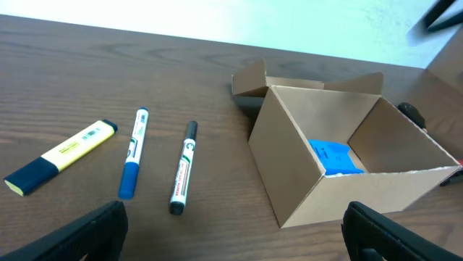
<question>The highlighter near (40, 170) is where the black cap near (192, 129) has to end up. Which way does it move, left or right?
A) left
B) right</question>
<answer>A</answer>
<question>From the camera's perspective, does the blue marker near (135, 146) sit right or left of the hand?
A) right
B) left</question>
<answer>B</answer>
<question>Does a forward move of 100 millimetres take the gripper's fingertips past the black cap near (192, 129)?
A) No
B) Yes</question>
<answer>A</answer>
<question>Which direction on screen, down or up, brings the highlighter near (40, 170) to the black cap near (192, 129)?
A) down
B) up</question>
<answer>B</answer>
